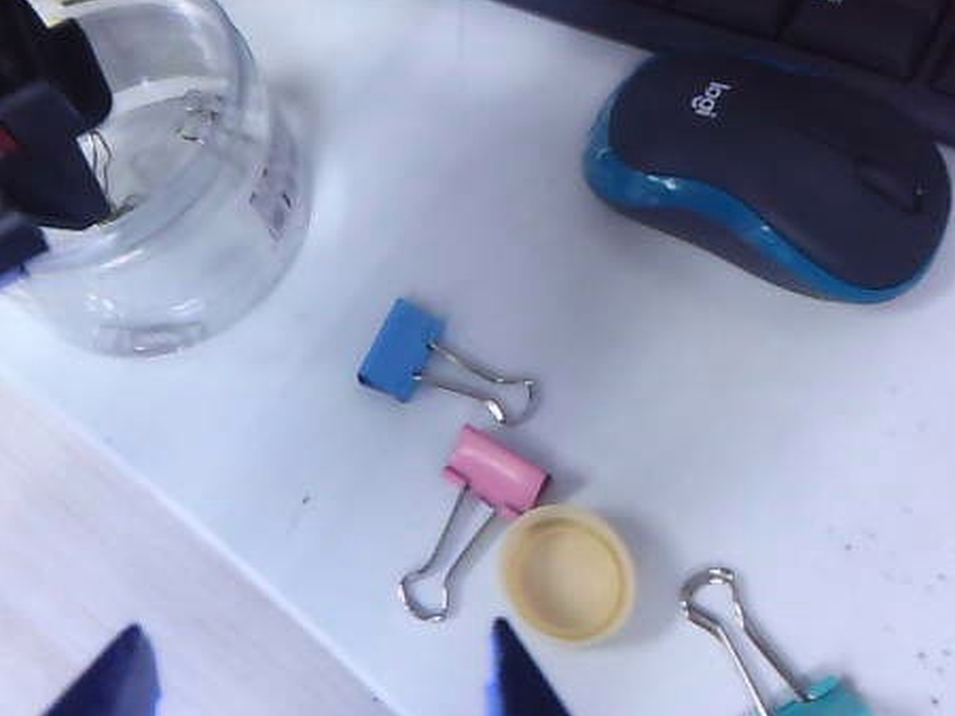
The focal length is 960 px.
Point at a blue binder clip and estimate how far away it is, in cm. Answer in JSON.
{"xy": [407, 342], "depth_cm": 27.3}
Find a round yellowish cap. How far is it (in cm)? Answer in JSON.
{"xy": [566, 564], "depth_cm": 24.2}
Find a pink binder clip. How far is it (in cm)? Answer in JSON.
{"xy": [485, 469], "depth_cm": 25.2}
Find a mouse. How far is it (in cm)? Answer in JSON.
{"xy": [788, 172], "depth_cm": 24.9}
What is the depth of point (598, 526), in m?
0.239
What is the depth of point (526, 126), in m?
0.309
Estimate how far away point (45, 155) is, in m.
0.188
